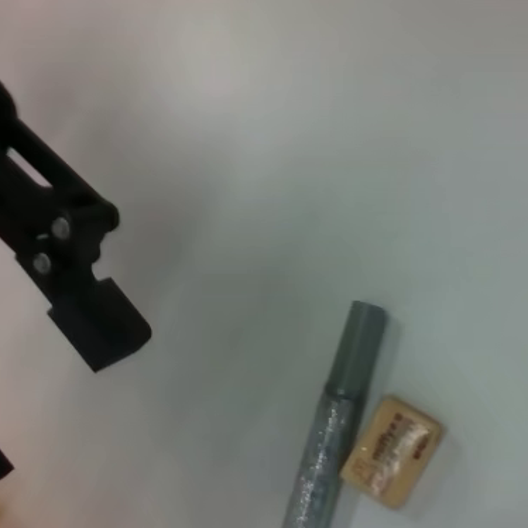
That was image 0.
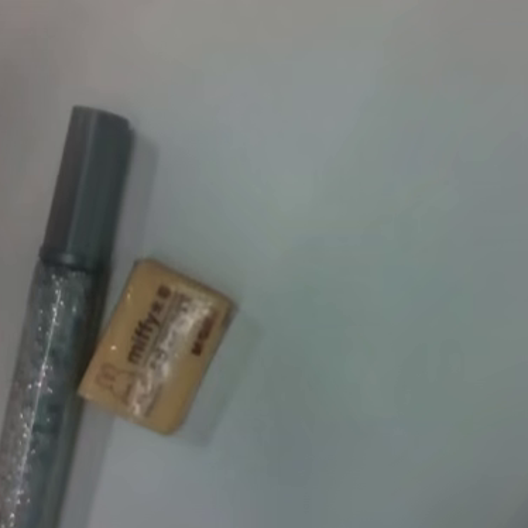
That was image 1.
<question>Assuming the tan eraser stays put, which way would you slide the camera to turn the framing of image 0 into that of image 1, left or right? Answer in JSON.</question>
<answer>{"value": "right"}</answer>
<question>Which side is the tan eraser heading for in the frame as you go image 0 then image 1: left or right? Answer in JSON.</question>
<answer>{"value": "left"}</answer>
